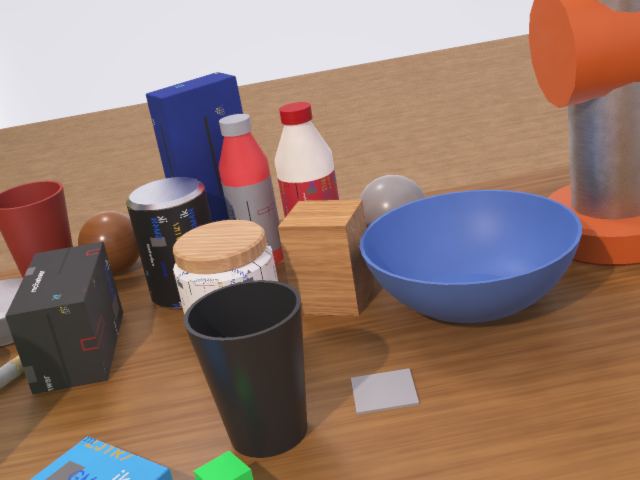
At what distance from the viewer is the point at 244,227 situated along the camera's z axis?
74.1 cm

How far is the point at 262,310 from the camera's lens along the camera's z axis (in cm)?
63.0

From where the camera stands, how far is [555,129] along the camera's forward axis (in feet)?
12.10

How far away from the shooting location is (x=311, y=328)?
2.493 ft

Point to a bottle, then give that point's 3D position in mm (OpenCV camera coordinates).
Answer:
[248, 180], at (-69, -58, 846)

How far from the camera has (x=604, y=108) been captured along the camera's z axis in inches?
29.33

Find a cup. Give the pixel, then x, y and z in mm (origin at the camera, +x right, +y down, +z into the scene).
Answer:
(34, 220), at (-285, -19, 870)

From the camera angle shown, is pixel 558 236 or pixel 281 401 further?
pixel 558 236

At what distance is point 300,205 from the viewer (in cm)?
78.7

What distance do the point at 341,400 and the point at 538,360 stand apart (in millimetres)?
153

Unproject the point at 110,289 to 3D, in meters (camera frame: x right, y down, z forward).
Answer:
(-0.193, 0.046, 0.803)

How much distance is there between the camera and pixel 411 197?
0.85 metres

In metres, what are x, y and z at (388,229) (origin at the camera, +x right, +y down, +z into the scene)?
(0.063, -0.010, 0.798)

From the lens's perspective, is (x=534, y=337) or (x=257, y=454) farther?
(x=534, y=337)

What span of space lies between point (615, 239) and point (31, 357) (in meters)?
0.51

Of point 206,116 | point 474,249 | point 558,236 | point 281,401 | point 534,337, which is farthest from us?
point 206,116

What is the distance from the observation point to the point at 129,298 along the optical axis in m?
0.87

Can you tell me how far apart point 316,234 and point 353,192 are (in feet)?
8.70

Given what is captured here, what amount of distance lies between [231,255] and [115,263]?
245 millimetres
